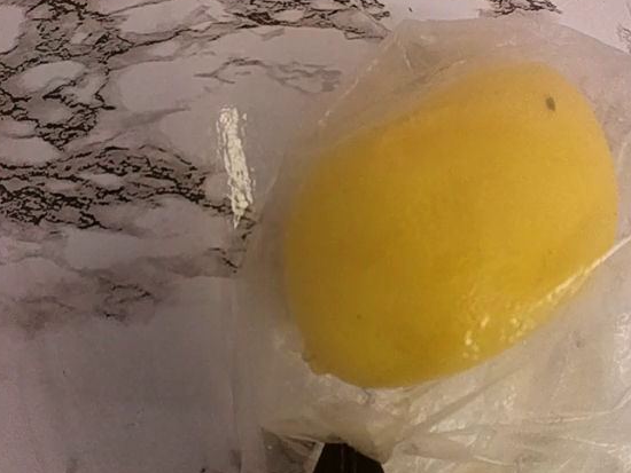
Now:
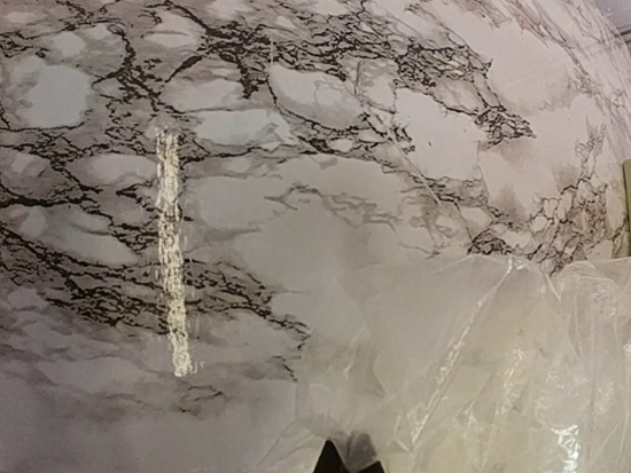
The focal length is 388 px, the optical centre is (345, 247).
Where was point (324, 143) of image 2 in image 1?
[266, 16]
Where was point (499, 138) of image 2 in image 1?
[510, 8]
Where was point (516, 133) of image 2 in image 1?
[533, 6]
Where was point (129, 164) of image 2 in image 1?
[55, 70]
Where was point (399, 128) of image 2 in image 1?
out of view
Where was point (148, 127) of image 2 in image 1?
[74, 35]
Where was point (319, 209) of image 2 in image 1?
[263, 80]
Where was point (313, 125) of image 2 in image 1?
[252, 1]
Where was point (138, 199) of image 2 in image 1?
[62, 99]
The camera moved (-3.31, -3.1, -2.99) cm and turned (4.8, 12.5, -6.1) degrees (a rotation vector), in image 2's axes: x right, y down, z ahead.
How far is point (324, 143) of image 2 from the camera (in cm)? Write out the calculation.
Match in image 1: (266, 16)
Lens distortion: too large to triangulate
Depth by eye ≈ 13.5 cm
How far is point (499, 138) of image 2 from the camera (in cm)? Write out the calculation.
Match in image 1: (510, 8)
Lens distortion: too large to triangulate
Depth by eye ≈ 20.2 cm
